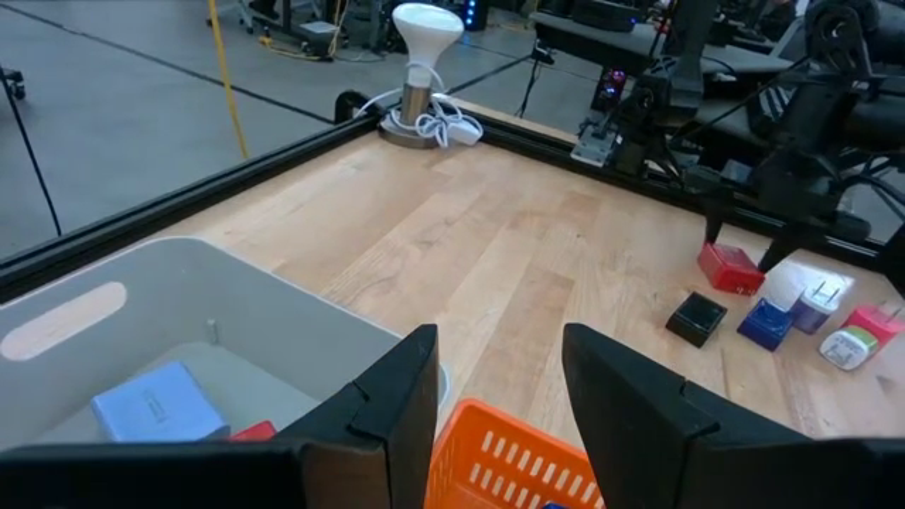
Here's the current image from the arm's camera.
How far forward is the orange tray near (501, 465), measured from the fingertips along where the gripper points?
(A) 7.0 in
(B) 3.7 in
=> B
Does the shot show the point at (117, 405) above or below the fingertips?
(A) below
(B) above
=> A
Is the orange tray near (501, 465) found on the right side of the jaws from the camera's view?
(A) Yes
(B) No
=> A
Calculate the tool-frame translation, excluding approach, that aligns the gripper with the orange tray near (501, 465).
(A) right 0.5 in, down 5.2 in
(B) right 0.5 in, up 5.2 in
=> A
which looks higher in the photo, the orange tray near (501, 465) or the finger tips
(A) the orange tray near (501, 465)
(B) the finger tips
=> B
